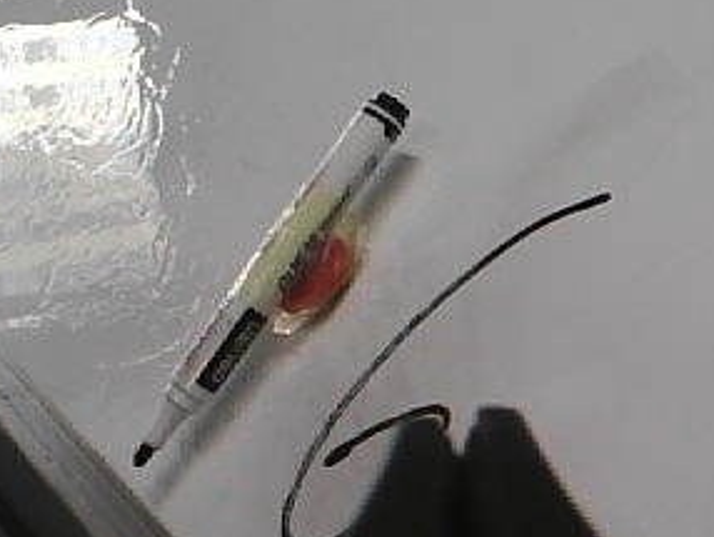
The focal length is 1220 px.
1. What's the distance to the surface at x=48, y=226 from the camera position? Roughly is fine. Write numbers in words.
Twenty-one inches
2. What's the depth of the surface at x=8, y=266 in this frame? Roughly is fine. Write numbers in words.
Twenty-one inches
3. Report the depth value at the surface at x=410, y=410. Roughly is fine. Write numbers in words.
Fourteen inches
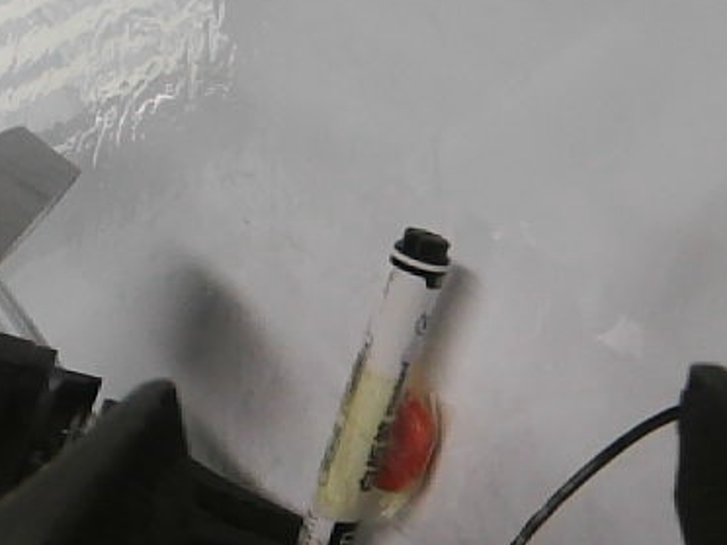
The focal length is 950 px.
4. What's the distance to the surface at x=204, y=331 from the camera position? Roughly is fine. Write numbers in words.
Fourteen inches
5. What's the depth of the surface at x=167, y=430 in this frame? Roughly is fine. Write numbers in words.
Four inches
6. Report the depth value at the surface at x=583, y=461. Roughly is fine. Write numbers in words.
Nine inches
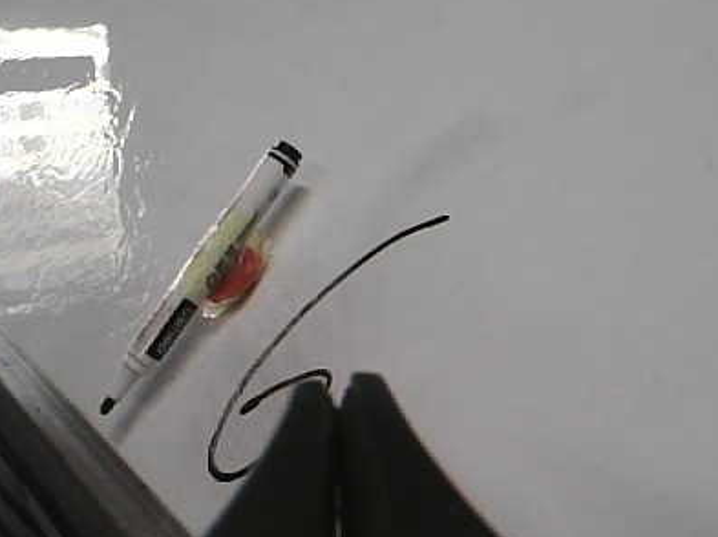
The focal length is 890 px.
7. What's the distance to the surface at x=121, y=119 from the camera position? Roughly is fine. Write numbers in words.
Twenty-two inches
8. What's the depth of the surface at x=21, y=525 in this frame? Roughly is fine. Write numbers in words.
Twenty-two inches
9. Report the depth value at the surface at x=148, y=287. Roughly is fine. Write numbers in words.
Seventeen inches
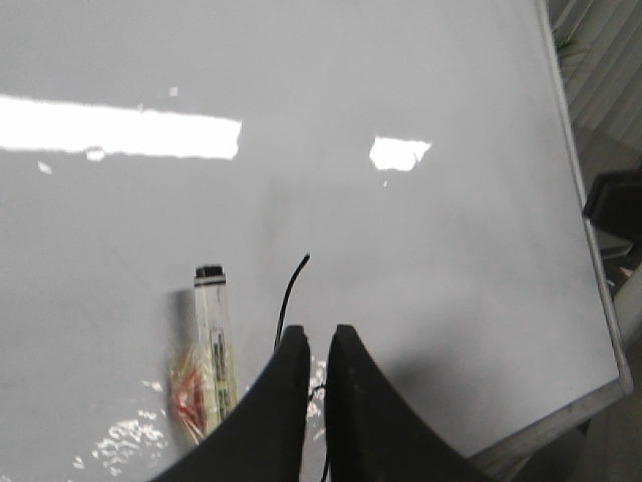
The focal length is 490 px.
10. What's the distance to the surface at x=247, y=291 from the camera position? Roughly is fine. Write numbers in words.
Eleven inches
11. What's the depth of the surface at x=30, y=452 in this frame? Roughly is fine. Write numbers in words.
Eight inches
12. Report the depth value at the surface at x=294, y=391. Roughly is fine. Write numbers in words.
Three inches
